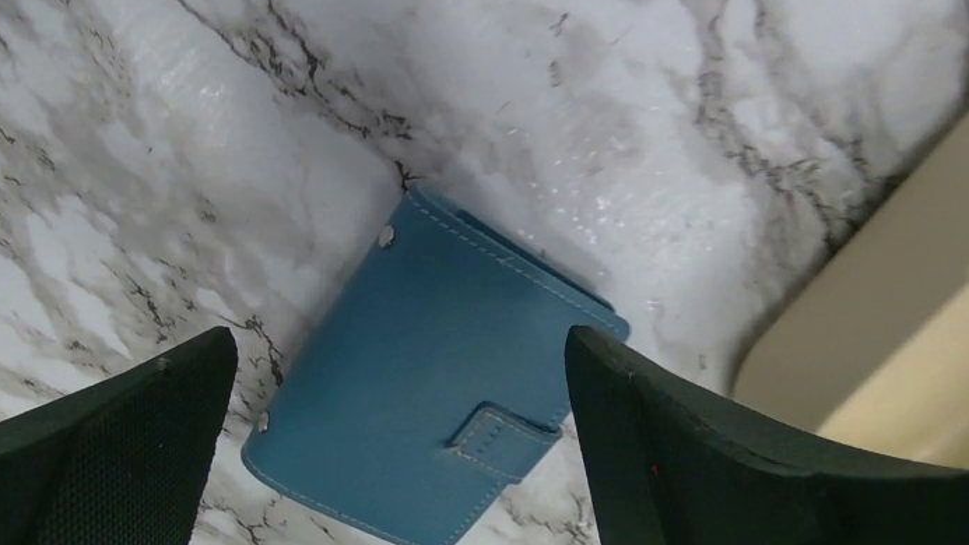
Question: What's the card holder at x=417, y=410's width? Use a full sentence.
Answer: To fit around the card holder at x=417, y=410, the fingers should spread 8.0 cm.

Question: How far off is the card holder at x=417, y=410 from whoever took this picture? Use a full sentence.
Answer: From the viewpoint of this photo, the card holder at x=417, y=410 is 17.9 cm away.

